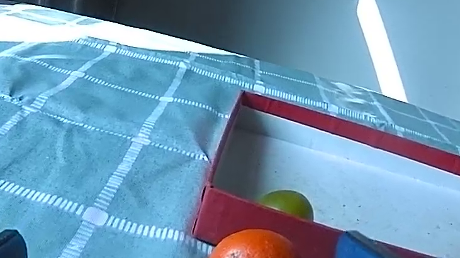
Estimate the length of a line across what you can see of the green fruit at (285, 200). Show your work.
Real size ≈ 2.8 cm
Endpoints: (266, 194), (312, 209)
Size in the image = √((312 - 266)² + (209 - 194)²) = 48 px
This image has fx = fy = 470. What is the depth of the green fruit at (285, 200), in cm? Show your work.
Distance = focal length · real size / size in the image = 470 · 2.8 / 48 = 27.4 cm
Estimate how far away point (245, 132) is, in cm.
41.0
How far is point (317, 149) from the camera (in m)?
0.406
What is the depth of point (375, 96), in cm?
65.9
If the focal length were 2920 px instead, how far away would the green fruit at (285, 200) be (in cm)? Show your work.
Distance = focal length · real size / size in the image = 2920 · 2.8 / 48 = 170.3 cm
